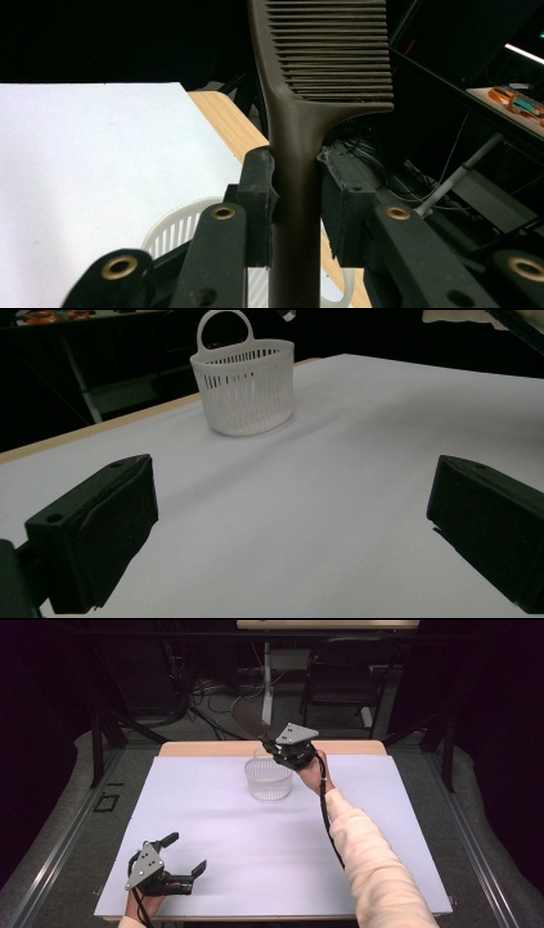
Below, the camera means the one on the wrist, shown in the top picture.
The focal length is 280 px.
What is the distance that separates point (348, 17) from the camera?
9.9cm

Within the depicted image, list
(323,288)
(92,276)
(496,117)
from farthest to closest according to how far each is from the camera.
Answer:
1. (496,117)
2. (323,288)
3. (92,276)

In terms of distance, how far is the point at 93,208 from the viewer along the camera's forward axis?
271mm

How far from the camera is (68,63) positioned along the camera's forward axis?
2.612 ft

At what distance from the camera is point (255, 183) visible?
0.078 metres

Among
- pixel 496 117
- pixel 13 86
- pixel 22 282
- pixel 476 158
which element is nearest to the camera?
pixel 22 282

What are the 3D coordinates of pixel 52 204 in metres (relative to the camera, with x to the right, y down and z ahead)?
(-0.207, 0.048, 0.260)

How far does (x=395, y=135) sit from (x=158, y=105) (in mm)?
1342

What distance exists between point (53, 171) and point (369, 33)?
1.071ft

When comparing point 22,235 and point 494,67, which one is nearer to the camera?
point 22,235

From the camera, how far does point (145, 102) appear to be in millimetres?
424

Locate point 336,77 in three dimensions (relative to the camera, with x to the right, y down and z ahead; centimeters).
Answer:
(2.3, -2.7, 9.9)

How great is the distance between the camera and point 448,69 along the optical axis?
1.282 meters

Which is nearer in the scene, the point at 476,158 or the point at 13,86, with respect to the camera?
the point at 13,86

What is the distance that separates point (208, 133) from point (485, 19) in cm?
134.5

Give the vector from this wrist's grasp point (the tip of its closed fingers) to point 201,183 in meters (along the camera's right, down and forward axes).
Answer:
(-0.095, 0.029, 0.228)

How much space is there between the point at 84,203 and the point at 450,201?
1.729 metres

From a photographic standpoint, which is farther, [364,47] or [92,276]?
[364,47]

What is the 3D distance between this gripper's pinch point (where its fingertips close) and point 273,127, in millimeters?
23

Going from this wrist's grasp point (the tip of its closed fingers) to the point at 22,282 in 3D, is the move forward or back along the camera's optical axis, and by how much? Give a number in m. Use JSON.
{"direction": "forward", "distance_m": 0.097}

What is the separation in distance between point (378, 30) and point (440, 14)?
163.2 cm

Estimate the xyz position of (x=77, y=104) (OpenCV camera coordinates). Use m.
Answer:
(-0.260, -0.066, 0.371)

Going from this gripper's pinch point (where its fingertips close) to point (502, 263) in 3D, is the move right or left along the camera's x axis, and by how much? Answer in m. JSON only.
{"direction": "right", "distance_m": 0.041}

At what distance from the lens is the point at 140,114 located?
0.398m

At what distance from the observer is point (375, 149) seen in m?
1.685

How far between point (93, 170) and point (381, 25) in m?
0.317

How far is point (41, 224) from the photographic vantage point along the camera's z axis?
24.3 cm
